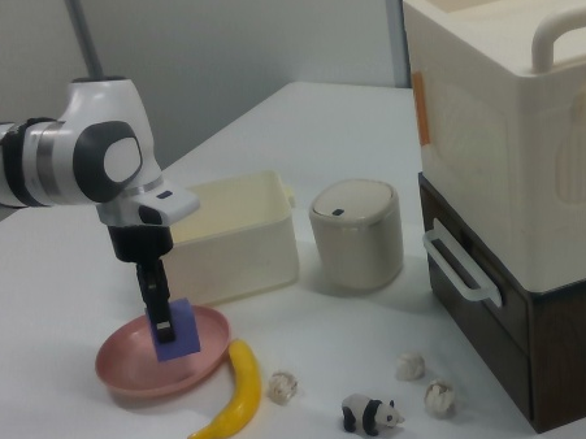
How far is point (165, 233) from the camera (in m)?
1.030
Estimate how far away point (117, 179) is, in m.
0.896
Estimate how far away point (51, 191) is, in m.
0.877
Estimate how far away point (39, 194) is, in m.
0.884
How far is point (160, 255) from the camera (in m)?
1.026
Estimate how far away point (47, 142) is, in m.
0.866
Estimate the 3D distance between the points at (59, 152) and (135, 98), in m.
0.135
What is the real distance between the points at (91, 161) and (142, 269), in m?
0.197
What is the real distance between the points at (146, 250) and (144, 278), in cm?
3.8
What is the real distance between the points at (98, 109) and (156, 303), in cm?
25.6
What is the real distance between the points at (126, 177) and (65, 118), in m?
0.092
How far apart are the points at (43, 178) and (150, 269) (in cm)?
19.8
